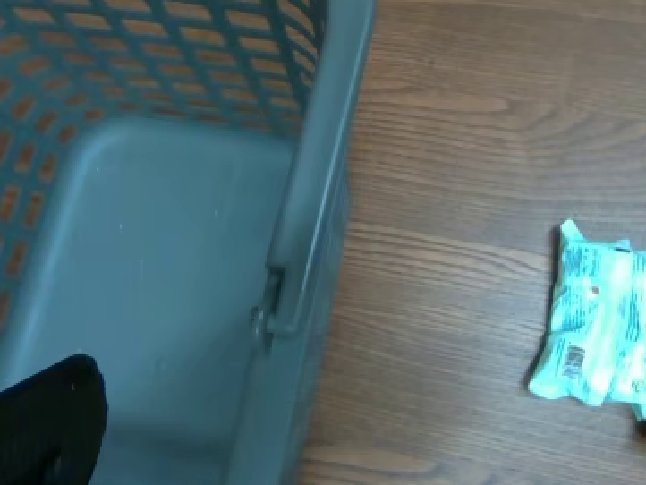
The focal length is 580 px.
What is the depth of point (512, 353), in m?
0.432
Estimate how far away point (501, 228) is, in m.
0.457
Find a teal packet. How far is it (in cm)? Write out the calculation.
Location: (593, 362)
Opposite edges: (586, 403), (619, 242)
Span in the image = √((619 - 586)² + (403 - 242)²) = 164 px
Real span ≈ 11.5 cm
Distance from the camera = focal length · real span / span in the image = 580 · 11.5 / 164 = 40.7 cm
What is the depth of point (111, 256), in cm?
44.0
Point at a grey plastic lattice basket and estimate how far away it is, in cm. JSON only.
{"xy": [101, 18], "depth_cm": 32.7}
